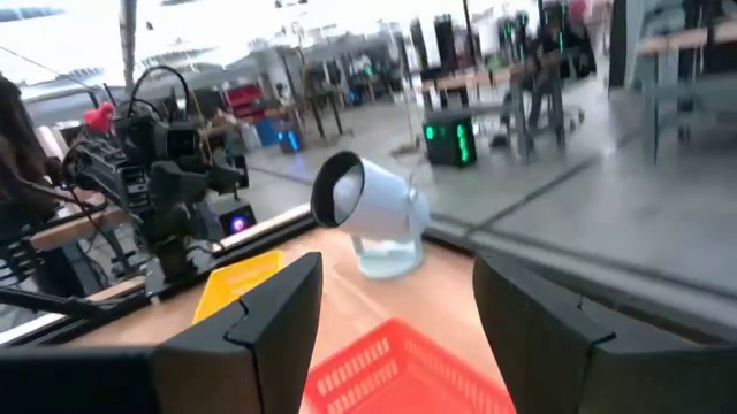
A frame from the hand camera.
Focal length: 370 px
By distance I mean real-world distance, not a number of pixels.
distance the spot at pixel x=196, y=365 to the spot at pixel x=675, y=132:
4.05 meters
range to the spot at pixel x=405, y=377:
0.36 meters
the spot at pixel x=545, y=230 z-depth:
2.29 meters
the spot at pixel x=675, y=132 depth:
3.09 meters
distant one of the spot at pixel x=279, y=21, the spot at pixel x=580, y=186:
the spot at pixel x=279, y=21
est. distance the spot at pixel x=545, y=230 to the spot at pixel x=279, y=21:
4.56 meters
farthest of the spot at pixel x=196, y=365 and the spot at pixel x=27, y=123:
the spot at pixel x=27, y=123
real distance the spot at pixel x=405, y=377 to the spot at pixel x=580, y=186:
2.84 meters
